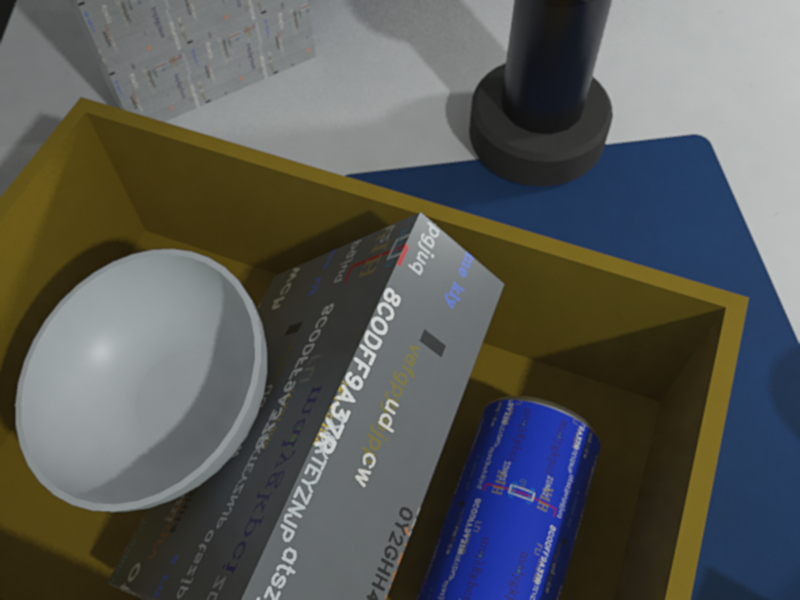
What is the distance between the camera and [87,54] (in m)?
0.646

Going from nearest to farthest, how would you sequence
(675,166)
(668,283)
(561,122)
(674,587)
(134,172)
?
(674,587) < (668,283) < (134,172) < (561,122) < (675,166)

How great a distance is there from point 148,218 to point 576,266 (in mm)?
295

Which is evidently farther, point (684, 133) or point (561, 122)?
point (684, 133)

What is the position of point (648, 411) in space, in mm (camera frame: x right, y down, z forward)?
(151, 68, 479)

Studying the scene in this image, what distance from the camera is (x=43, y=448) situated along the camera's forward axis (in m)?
0.377

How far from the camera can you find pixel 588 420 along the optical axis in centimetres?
47.7

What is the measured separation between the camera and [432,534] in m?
0.444

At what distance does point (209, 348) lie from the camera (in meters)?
0.411

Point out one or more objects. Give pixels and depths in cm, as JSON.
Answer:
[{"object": "bowl", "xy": [141, 382], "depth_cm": 41.4}]

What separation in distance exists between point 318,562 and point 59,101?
1.538ft

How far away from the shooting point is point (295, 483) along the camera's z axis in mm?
307

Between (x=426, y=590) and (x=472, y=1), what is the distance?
49.2 centimetres

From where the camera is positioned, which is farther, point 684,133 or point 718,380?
point 684,133

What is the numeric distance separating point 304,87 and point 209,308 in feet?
0.906

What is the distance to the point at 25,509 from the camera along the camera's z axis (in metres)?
0.454

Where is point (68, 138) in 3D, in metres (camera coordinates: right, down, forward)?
(-0.186, -0.091, 0.444)

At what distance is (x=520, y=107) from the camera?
53.7cm
